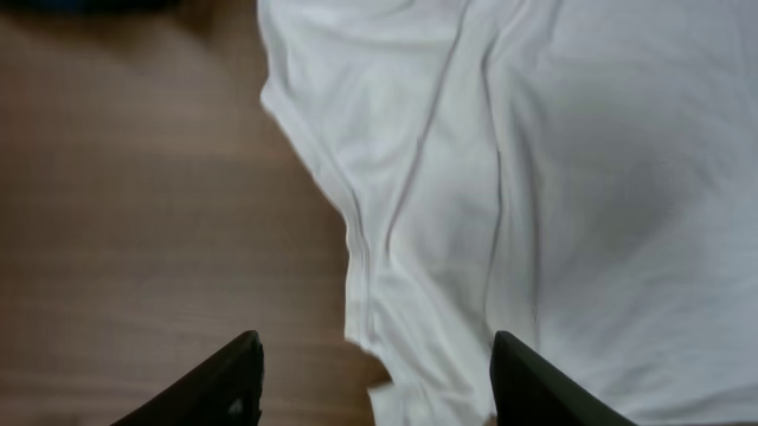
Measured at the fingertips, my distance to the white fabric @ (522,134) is 0.23 m.
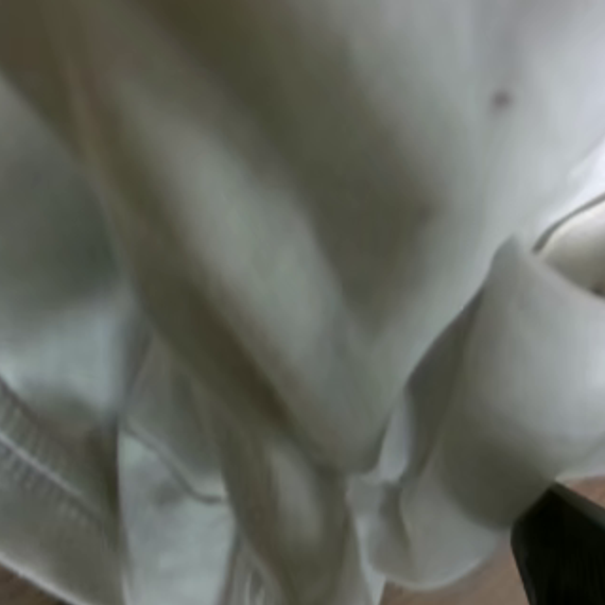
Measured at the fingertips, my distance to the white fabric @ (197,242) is 0.04 m.
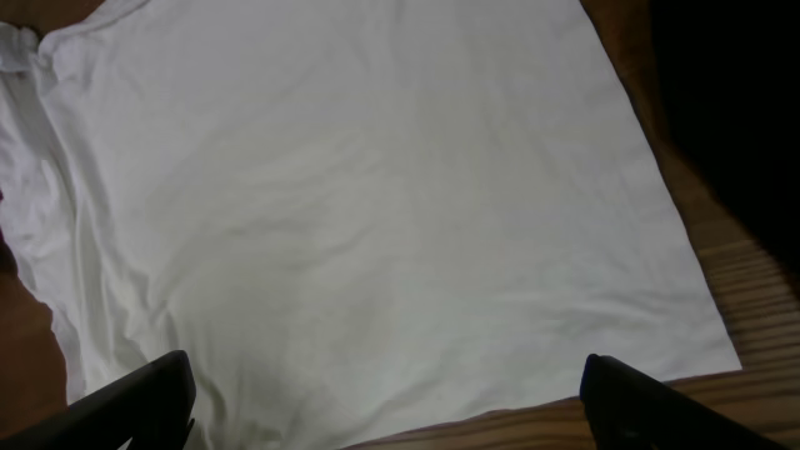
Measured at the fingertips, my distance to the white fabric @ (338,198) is 0.25 m.
